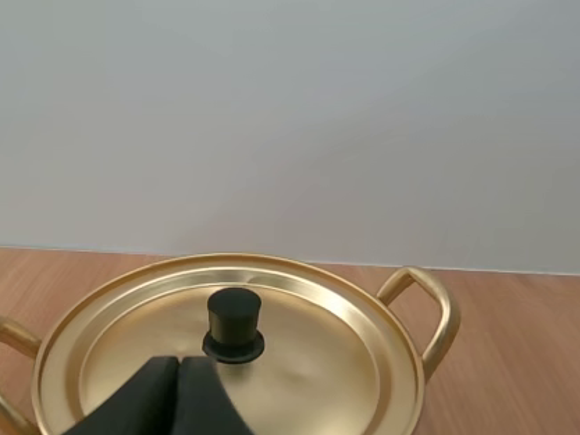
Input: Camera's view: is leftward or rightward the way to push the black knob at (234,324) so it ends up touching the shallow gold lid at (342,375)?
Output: rightward
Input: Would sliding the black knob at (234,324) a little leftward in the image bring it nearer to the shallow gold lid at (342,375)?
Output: no
